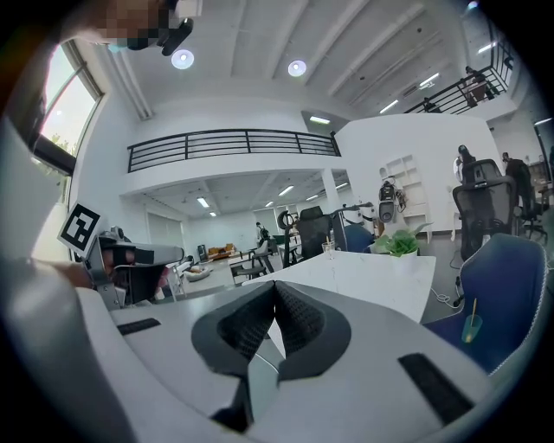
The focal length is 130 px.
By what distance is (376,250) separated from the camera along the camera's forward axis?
1110 millimetres

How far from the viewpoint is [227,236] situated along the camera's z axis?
7129 millimetres

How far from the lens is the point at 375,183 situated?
2959 mm

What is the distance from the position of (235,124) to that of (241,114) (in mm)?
444

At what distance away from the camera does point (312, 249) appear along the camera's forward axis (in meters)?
1.796

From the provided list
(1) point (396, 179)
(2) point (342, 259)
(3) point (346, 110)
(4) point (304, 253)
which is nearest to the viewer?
(2) point (342, 259)

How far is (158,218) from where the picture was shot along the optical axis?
390.7 centimetres

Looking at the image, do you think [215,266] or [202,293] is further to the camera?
[215,266]

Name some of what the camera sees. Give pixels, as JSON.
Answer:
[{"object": "clear glass", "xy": [329, 248]}]

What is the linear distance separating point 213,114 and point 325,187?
12.582 feet

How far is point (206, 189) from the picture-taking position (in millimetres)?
3341

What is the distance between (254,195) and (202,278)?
375.5 cm

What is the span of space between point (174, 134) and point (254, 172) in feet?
7.738

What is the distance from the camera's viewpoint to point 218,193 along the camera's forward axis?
432.6 centimetres

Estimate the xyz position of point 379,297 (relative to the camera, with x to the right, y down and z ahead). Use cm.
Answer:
(31.7, 24.2, 31.1)

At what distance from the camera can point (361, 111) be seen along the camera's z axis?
191.67 inches

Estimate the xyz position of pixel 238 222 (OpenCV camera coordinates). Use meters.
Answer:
(-2.264, 0.189, 7.388)

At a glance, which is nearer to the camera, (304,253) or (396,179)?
(304,253)
